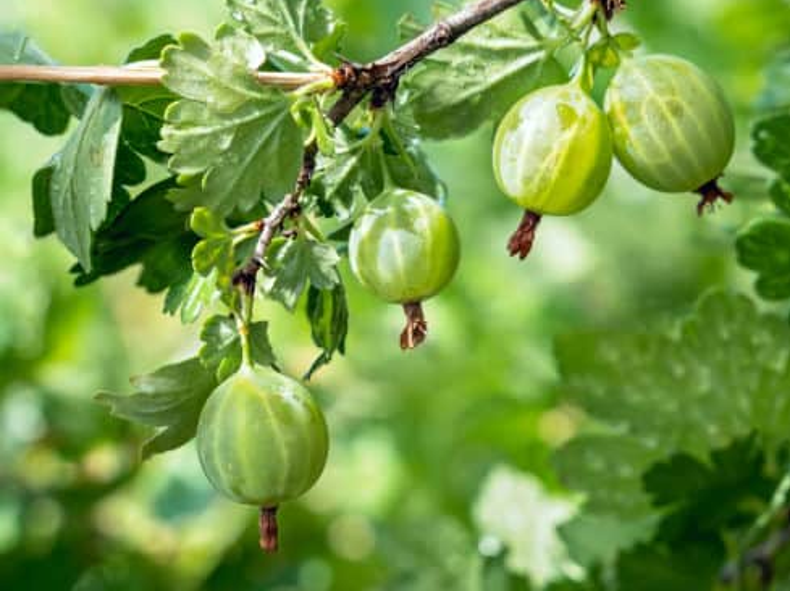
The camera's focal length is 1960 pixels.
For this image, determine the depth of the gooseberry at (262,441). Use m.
0.250 metres

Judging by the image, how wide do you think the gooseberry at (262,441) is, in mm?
17 millimetres

